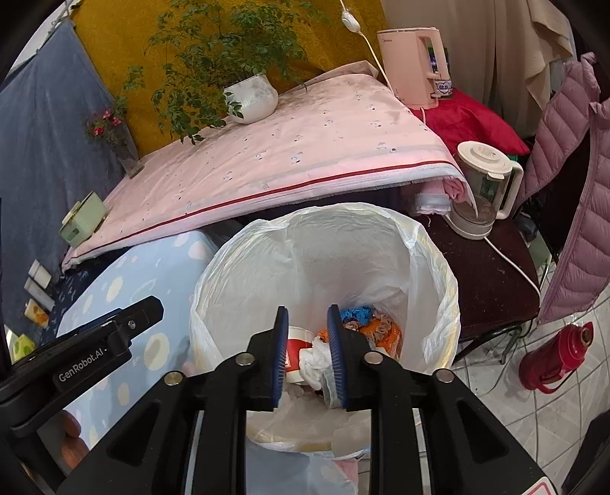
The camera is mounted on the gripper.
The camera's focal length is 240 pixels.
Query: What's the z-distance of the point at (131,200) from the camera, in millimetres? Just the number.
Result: 589
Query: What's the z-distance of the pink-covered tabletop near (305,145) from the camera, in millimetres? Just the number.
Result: 369
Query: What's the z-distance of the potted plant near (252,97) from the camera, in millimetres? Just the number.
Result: 533
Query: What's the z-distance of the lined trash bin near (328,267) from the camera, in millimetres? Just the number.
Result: 330
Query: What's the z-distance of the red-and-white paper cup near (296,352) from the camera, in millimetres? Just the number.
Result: 320
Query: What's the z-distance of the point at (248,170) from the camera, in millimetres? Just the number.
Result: 366
